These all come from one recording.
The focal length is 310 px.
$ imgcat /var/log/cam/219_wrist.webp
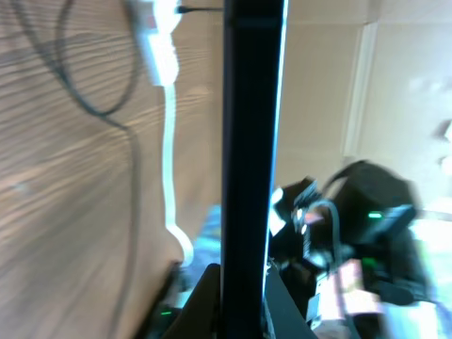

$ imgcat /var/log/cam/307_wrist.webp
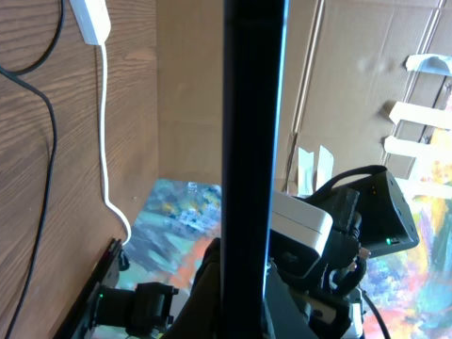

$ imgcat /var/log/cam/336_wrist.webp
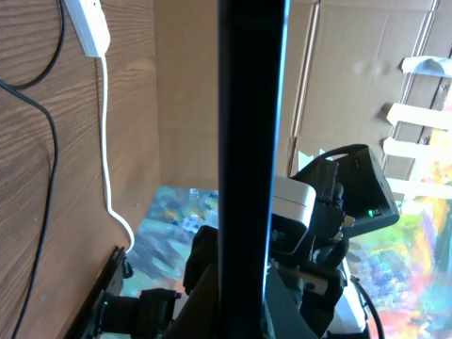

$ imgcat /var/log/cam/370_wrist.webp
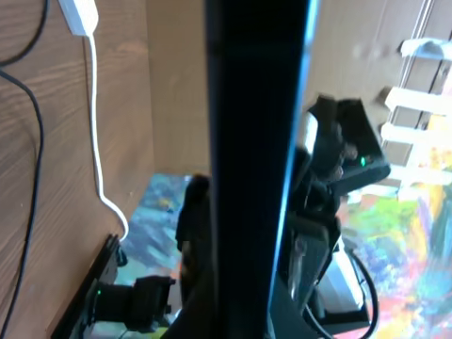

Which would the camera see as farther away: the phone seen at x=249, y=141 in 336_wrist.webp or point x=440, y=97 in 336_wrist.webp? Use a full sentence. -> For the phone seen at x=249, y=141 in 336_wrist.webp versus point x=440, y=97 in 336_wrist.webp, the deeper object is point x=440, y=97 in 336_wrist.webp.
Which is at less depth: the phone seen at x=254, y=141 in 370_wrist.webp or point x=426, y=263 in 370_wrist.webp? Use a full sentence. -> For the phone seen at x=254, y=141 in 370_wrist.webp versus point x=426, y=263 in 370_wrist.webp, closer to the camera is the phone seen at x=254, y=141 in 370_wrist.webp.
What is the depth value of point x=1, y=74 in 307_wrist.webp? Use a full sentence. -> Along the camera's viewing axis, point x=1, y=74 in 307_wrist.webp is 0.315 m out.
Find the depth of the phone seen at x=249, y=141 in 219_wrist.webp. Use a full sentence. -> In camera coordinates, the phone seen at x=249, y=141 in 219_wrist.webp has a depth of 0.054 m.
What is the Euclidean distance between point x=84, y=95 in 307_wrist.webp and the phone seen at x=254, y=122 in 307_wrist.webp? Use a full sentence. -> The distance from point x=84, y=95 in 307_wrist.webp to the phone seen at x=254, y=122 in 307_wrist.webp is 0.508 m.
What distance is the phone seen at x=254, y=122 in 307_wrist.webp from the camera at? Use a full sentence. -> Seen from the camera, the phone seen at x=254, y=122 in 307_wrist.webp lies at a depth of 0.051 m.
